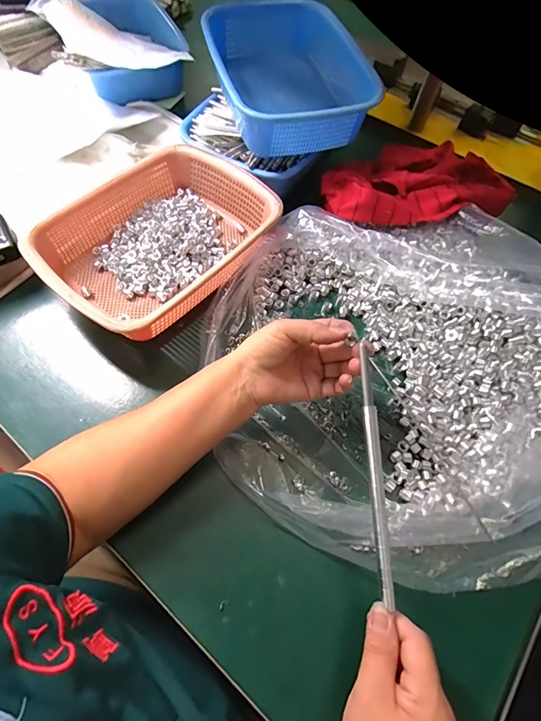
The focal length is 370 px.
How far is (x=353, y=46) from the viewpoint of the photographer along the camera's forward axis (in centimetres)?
52.6

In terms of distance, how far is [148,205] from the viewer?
1.753ft

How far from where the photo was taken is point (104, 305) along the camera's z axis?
47.6 cm

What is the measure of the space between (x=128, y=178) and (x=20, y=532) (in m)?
0.45

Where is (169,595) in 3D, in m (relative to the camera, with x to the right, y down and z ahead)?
(-0.094, 0.215, 0.350)

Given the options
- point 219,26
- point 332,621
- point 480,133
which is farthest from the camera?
point 480,133

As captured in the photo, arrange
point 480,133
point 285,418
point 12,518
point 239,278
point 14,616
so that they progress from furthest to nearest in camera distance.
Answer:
point 480,133 → point 239,278 → point 285,418 → point 12,518 → point 14,616

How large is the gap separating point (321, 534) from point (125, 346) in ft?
1.00

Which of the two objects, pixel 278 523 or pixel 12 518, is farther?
pixel 278 523

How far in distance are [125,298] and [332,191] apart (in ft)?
1.07

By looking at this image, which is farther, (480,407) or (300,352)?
(480,407)

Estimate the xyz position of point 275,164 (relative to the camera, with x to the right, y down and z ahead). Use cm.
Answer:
(0.6, -28.6, 53.2)

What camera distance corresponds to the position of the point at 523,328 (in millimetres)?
474

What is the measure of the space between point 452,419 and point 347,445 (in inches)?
4.83

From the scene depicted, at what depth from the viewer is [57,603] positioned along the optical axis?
0.22 meters

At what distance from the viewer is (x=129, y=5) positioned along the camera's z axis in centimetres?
70.5

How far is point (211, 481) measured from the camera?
39.7 cm

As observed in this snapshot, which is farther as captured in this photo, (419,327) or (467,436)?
(419,327)

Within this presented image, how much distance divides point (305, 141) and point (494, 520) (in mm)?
500

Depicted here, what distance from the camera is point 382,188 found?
21.02 inches

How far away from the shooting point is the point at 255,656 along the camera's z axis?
33.7 centimetres

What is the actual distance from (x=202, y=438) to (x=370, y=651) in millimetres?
212

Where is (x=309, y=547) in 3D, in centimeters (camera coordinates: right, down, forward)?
(3.6, 18.3, 37.9)
